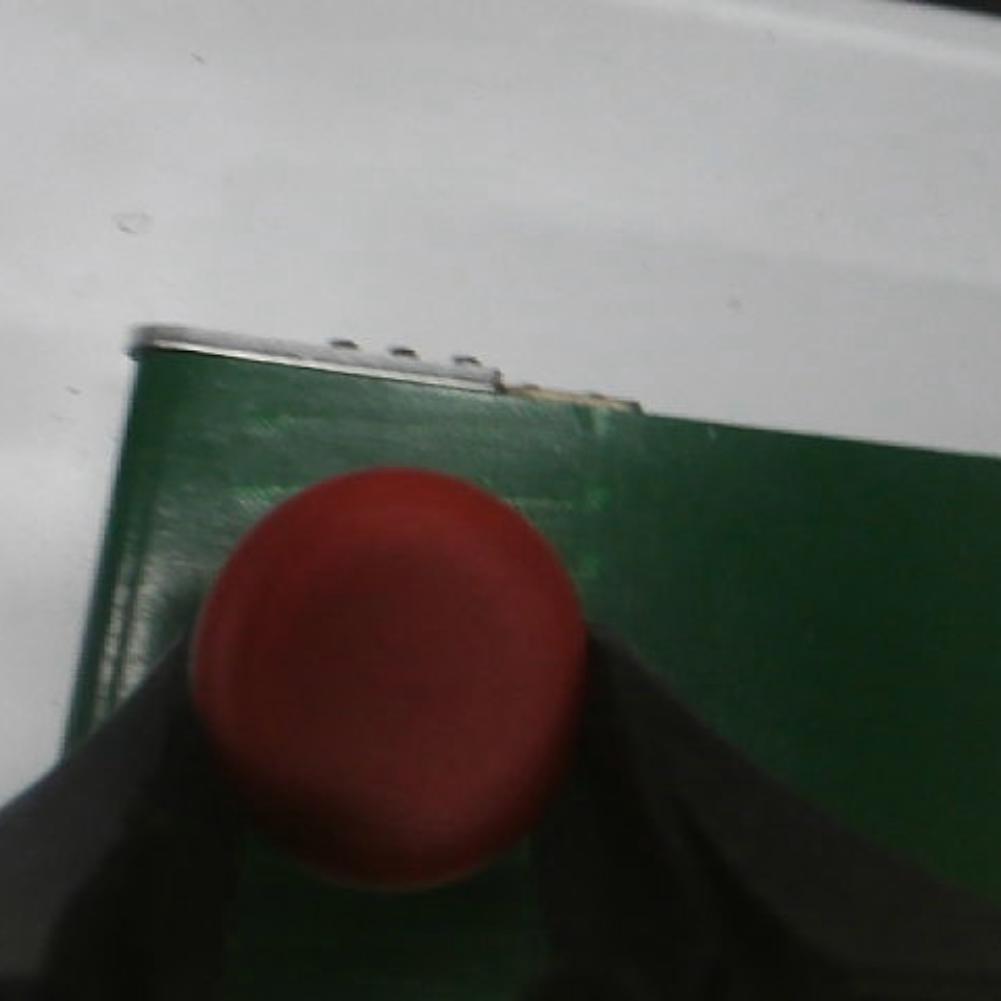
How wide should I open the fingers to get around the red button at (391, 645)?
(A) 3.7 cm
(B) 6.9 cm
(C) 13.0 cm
A
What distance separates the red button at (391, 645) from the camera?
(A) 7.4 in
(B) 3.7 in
B
